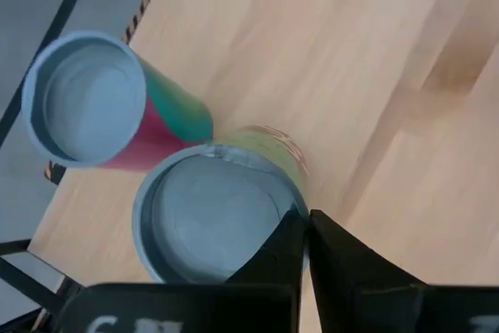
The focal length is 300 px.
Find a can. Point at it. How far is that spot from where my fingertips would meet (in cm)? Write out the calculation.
Where the fingertips would meet: at (303, 222), depth: about 11.0 cm
Can: at (111, 117), depth: about 13.7 cm
Forward = object depth - fingertip depth = 13.7 - 11.0 = 2.7 cm
Right of the fingertips: about -8.6 cm
Down from the fingertips: about -4.3 cm
Straight-line distance = sqrt(forward^2 + right^2 + down^2) = sqrt(2.7^2 + (-8.6)^2 + (-4.3)^2) = 10.0 cm
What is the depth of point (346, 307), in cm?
6.2
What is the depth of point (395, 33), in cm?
20.2
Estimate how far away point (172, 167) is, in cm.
11.7
